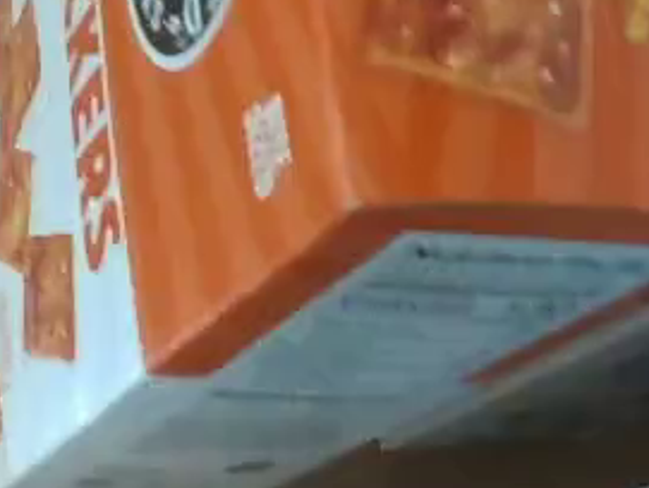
<question>Which is closer: the spot at column 274, row 400, the spot at column 614, row 185?</question>
<answer>the spot at column 614, row 185</answer>
<question>Work out which of the spot at column 348, row 130 and the spot at column 73, row 261 is closer to the camera.</question>
<answer>the spot at column 348, row 130</answer>
<question>How far away does the spot at column 439, row 80 sit from the point where this was shot in centimetres?</question>
<answer>19.4 centimetres</answer>
<question>How far is the spot at column 532, row 269 from me, looking through this camera in centimetres?</question>
<answer>21.4 centimetres</answer>
